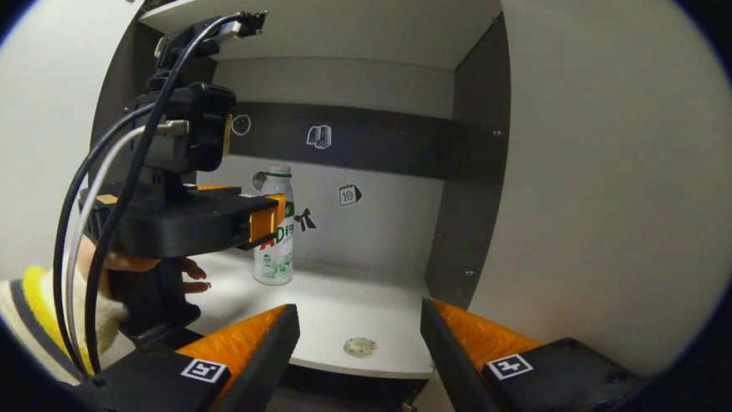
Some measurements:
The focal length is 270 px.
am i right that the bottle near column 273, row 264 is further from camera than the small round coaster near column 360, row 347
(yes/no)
yes
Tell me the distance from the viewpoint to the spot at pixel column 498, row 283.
About 16.7 cm.
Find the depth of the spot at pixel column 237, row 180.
I'd estimate 45.1 cm.
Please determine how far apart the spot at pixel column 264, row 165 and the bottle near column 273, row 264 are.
Around 20.5 cm, point to point.
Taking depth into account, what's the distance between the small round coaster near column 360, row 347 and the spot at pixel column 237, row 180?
Estimated: 38.2 cm.
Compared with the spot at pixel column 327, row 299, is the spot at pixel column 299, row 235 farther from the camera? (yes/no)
yes
